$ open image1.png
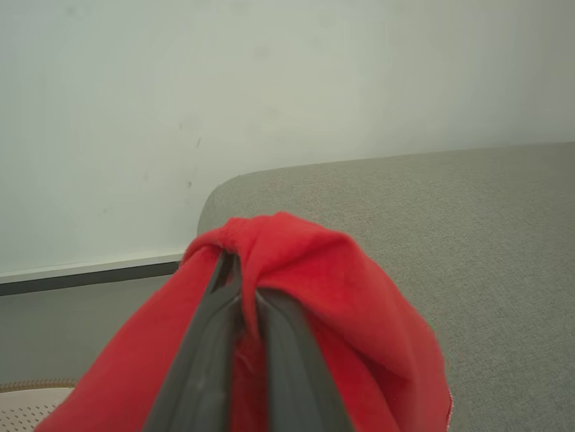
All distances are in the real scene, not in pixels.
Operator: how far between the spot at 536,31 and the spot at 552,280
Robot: Roughly 60.5 cm in a straight line.
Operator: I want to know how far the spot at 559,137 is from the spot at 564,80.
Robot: Around 14.3 cm.
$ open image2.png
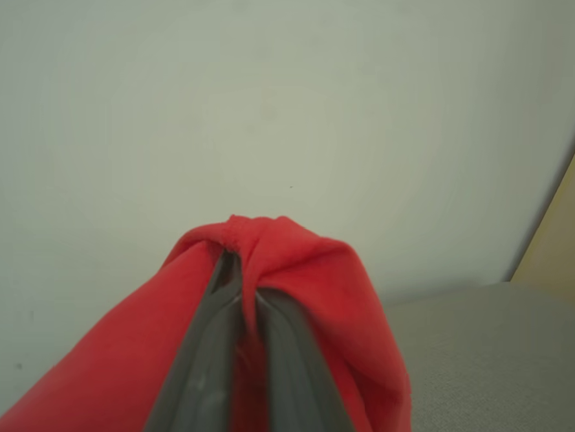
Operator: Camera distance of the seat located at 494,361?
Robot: That's 42.2 cm.
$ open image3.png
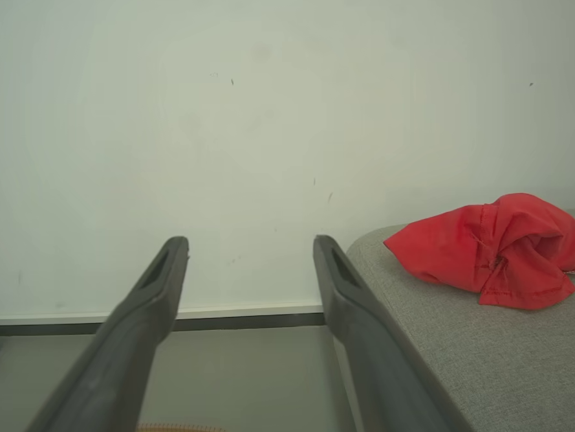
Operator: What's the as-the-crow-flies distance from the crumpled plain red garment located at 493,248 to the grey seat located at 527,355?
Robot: About 10.4 cm apart.
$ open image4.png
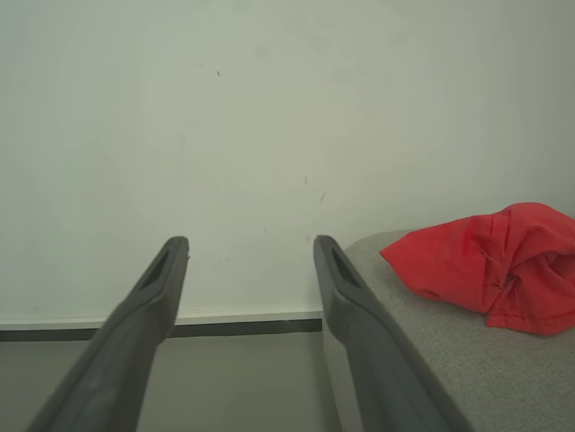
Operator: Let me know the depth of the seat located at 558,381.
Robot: Estimated at 24.5 cm.
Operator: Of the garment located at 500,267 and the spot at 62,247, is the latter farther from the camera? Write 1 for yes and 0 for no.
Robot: 1
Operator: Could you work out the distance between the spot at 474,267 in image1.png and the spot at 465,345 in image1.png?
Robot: It's about 10.3 cm.
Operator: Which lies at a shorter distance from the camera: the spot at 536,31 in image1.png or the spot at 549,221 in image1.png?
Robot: The nearer one is the spot at 549,221 in image1.png.
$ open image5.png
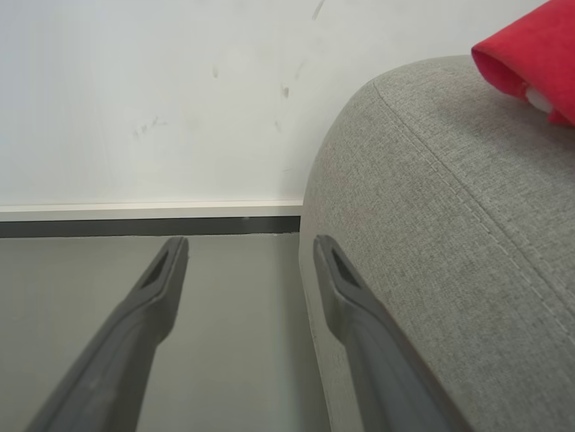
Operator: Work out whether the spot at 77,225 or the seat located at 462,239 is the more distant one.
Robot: Looks like the spot at 77,225.
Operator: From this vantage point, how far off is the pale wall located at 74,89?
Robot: It's 37.0 cm away.
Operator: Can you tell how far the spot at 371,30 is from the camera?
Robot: Estimated at 36.8 cm.
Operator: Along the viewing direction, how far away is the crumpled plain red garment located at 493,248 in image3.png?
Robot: 32.9 cm from the camera.
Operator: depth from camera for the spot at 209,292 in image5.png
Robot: The depth is 45.3 cm.
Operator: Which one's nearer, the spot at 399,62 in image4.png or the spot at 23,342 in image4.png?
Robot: The spot at 399,62 in image4.png is nearer the lens.
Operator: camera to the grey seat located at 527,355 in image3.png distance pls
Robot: About 27.6 cm.
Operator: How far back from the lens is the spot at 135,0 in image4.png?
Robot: 49.7 cm from the camera.
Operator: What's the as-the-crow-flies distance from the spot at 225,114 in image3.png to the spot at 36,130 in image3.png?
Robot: About 39.7 cm apart.
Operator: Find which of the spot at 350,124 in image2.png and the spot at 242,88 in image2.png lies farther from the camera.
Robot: That would be the spot at 350,124 in image2.png.
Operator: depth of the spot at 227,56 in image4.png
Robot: 53.4 cm.
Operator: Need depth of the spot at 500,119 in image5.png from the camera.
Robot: Roughly 16.6 cm from the viewpoint.
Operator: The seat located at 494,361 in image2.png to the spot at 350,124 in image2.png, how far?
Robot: About 38.1 cm apart.
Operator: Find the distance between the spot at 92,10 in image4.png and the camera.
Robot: The spot at 92,10 in image4.png sits about 49.7 cm away.
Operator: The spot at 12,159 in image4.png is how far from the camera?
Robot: It's roughly 56.9 cm from the lens.
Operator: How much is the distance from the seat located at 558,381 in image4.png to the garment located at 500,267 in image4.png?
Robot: They're about 9.9 cm apart.
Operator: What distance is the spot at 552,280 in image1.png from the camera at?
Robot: The depth is 32.1 cm.
